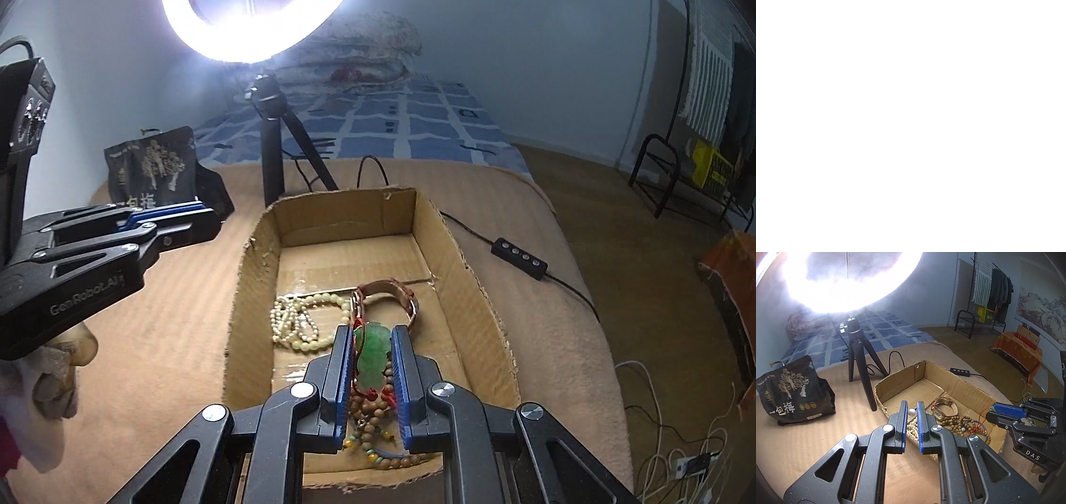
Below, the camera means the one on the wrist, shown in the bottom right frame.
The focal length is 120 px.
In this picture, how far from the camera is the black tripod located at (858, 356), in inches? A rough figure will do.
Around 9 inches.

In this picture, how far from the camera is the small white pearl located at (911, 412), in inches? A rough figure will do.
Around 10 inches.

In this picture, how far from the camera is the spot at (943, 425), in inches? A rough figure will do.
Around 9 inches.

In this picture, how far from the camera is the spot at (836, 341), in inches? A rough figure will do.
Around 22 inches.

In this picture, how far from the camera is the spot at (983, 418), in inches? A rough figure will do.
Around 9 inches.

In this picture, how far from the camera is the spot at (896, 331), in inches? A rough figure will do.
Around 27 inches.

